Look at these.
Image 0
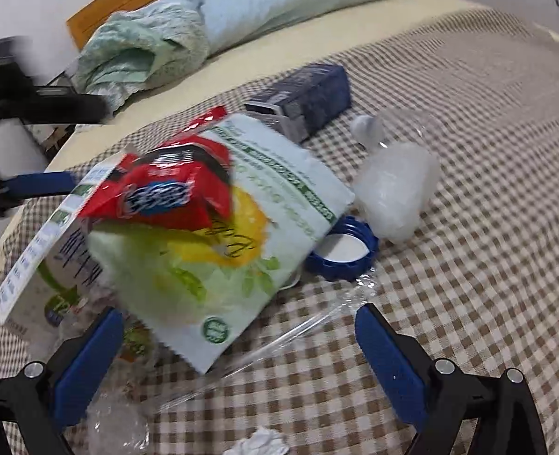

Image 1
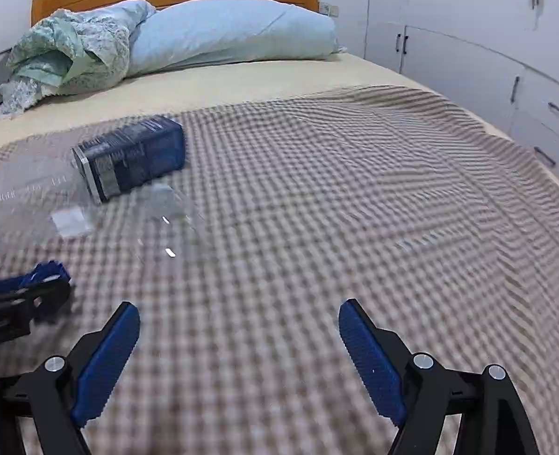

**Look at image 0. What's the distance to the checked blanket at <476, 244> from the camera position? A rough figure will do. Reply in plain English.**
The checked blanket at <476, 244> sits about 174 millimetres away.

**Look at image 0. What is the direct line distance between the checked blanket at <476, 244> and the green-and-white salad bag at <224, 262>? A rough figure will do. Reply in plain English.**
roughly 178 millimetres

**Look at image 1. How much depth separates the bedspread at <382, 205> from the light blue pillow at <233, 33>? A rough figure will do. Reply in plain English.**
558 millimetres, approximately.

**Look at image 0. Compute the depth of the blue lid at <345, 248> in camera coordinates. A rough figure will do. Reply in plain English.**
Looks like 202 millimetres.

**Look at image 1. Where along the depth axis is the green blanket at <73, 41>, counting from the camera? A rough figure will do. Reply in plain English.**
541 millimetres, roughly.

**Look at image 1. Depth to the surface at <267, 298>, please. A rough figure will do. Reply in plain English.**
204 millimetres or so.

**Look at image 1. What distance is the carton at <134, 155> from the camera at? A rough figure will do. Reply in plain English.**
It's roughly 295 millimetres from the lens.

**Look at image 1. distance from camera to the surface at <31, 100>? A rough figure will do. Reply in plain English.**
I'd estimate 582 millimetres.

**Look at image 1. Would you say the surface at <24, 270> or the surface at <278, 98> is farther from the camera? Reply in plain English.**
the surface at <278, 98>

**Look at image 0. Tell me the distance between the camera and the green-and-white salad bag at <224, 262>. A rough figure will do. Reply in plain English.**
The depth is 167 millimetres.

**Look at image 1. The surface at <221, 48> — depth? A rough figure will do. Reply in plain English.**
Roughly 880 millimetres.

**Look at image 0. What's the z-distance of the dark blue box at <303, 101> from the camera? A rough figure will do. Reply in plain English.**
Around 318 millimetres.

